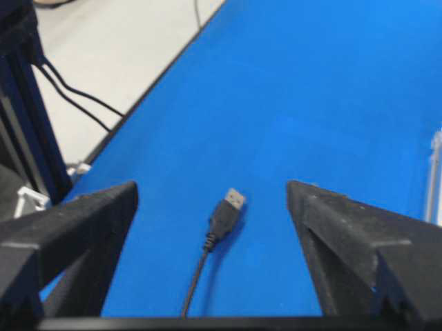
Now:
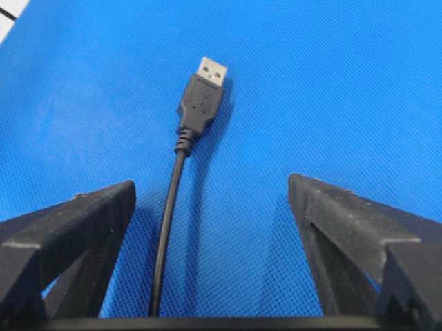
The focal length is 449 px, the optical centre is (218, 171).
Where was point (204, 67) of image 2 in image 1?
[230, 195]
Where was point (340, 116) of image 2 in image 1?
hidden
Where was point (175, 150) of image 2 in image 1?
[203, 247]
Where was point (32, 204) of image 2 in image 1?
hidden
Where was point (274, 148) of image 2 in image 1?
[267, 258]
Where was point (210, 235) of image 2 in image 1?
[215, 308]
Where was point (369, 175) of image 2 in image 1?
hidden
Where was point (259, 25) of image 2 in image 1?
[272, 170]
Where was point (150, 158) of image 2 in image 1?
[184, 248]
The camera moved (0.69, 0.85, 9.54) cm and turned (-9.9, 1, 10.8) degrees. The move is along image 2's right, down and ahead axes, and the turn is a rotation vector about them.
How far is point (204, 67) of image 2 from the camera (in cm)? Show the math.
Match in image 1: (230, 195)
Lens distortion: small
Without the rotation = (230, 195) rotated by (9.9, -1, -10.8) degrees = (219, 116)
Parallax in y = 116 - 67 = 49 px
Pixels from centre = 116 - 171 = -55 px
Depth = (focal length × move down - pixels from centre × move ahead) / parallax = (449 × 0.85 - (-55) × 9.54) / 49 = (381.65 - (-524.7)) / 49 = 906.35 / 49 = 18.5 cm
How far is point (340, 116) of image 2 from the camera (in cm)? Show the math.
Match in image 1: hidden, so can't triangulate
Depth ≈ 18.3 cm
